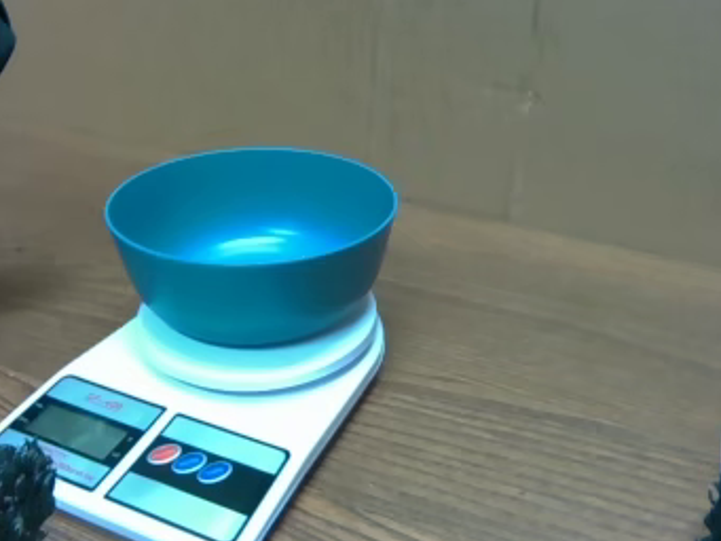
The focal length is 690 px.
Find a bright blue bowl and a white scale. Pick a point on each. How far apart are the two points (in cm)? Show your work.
Bright blue bowl: pixel (250, 227), depth: about 47.7 cm
White scale: pixel (185, 425), depth: about 34.2 cm
Offset in the image plane: about 10.0 cm
Depth offset = 47.7 - 34.2 = 13.5 cm
Total distance = sqrt(offset in the image plane^2 + depth offset^2) = sqrt(10.0^2 + 13.5^2) = 16.8 cm
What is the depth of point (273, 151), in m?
0.471
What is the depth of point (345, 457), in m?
0.357
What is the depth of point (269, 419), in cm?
34.8
